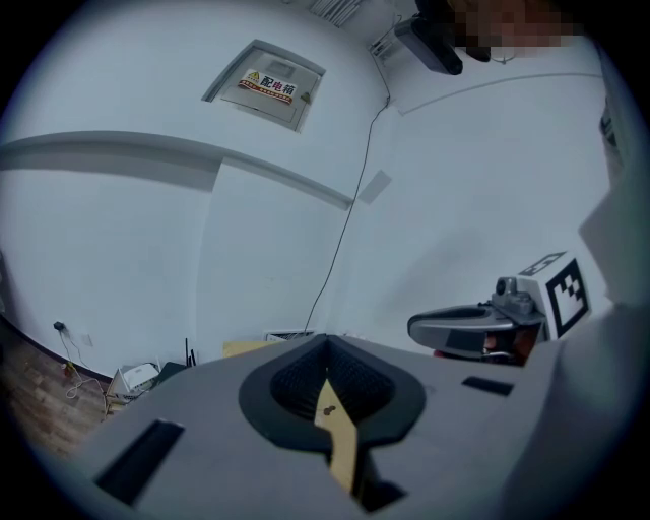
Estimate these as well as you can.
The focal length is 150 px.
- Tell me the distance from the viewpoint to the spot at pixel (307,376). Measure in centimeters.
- roughly 7.8cm
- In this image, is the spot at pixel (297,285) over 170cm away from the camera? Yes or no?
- no
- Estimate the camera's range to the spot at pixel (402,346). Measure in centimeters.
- roughly 56.3cm
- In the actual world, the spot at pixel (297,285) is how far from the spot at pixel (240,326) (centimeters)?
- roughly 35.1cm
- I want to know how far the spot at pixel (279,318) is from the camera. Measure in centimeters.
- roughly 76.0cm
